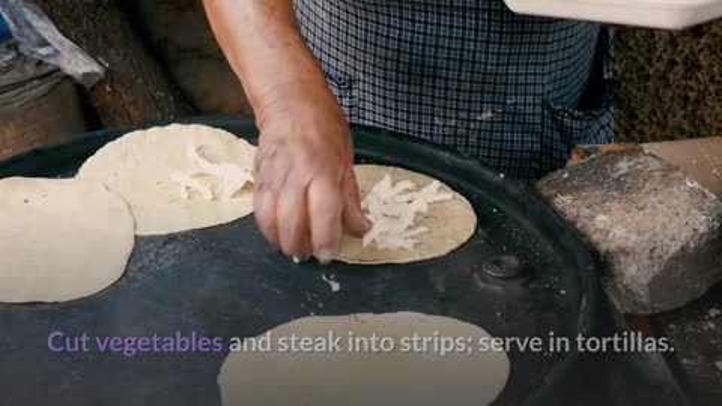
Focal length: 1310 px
**Estimate the physical length of the flat tortilla seen at (x=158, y=170) from the picture.**
16 cm

**What's the camera depth reading for the flat tortilla seen at (x=158, y=170)?**
123 cm

